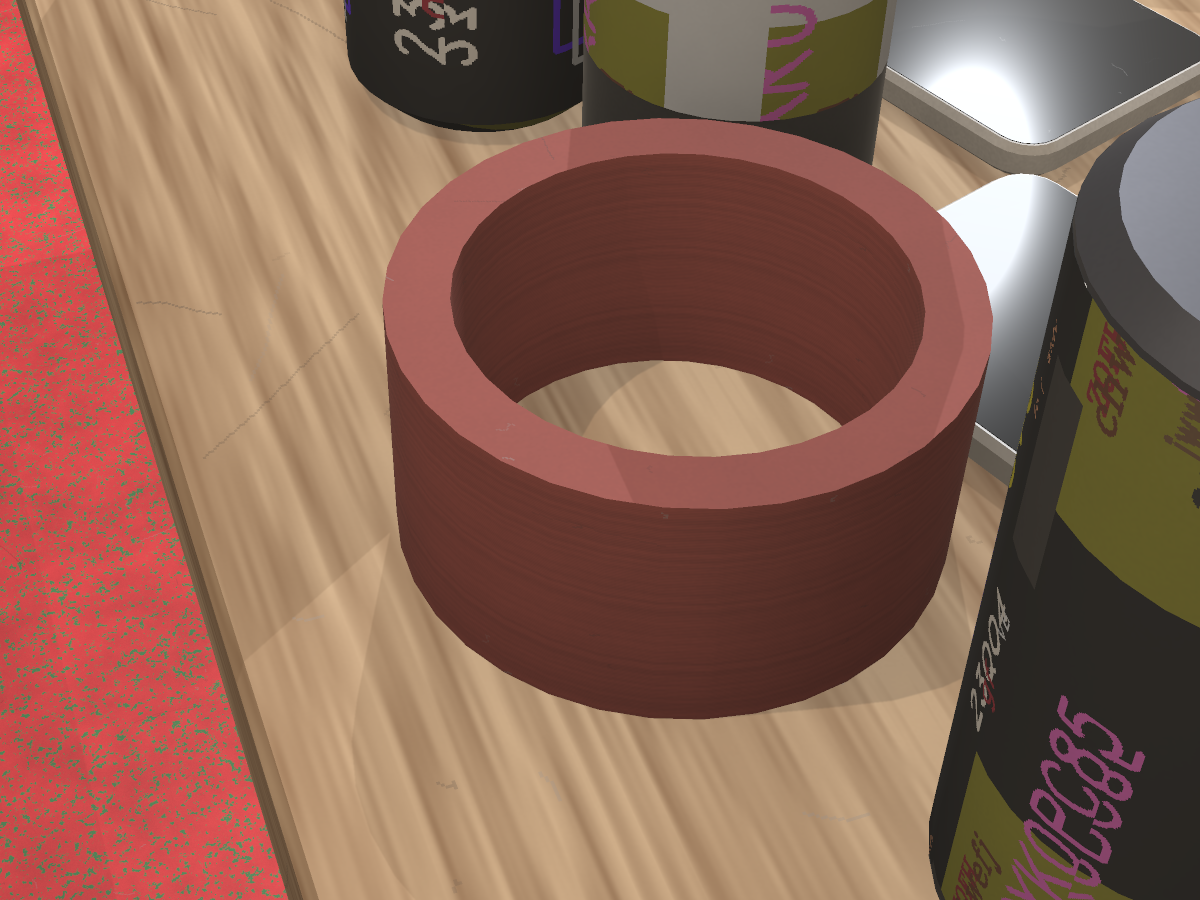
Weighing point [19, 311] against point [1165, 96] for camera distance, the nearer is point [1165, 96].
In the real scene, point [1045, 70] and point [213, 671] are separated by 107 centimeters, point to point.
For point [213, 671] versus point [1034, 515], the deeper object is point [213, 671].
